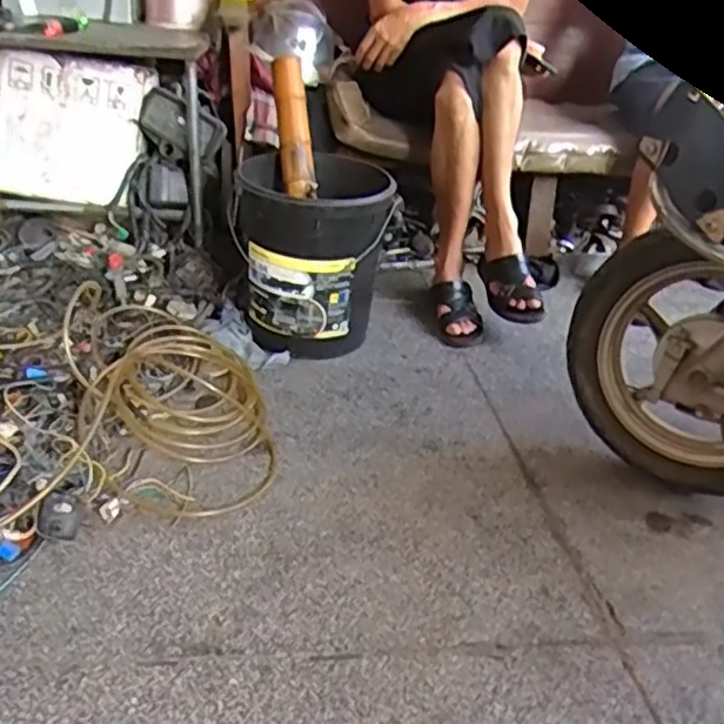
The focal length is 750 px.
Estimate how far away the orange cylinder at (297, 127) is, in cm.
159.2
